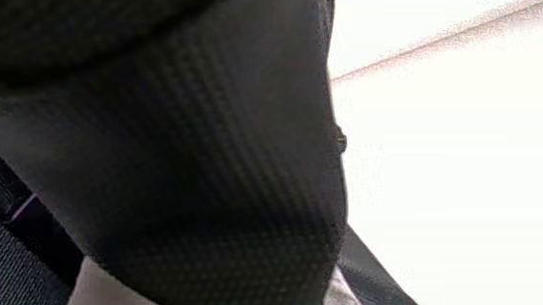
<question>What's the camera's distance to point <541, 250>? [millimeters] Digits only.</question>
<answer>468</answer>
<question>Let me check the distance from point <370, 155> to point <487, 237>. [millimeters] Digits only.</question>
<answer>116</answer>
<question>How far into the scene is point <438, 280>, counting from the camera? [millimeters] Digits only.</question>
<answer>474</answer>
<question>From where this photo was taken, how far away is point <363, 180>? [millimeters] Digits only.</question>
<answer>541</answer>
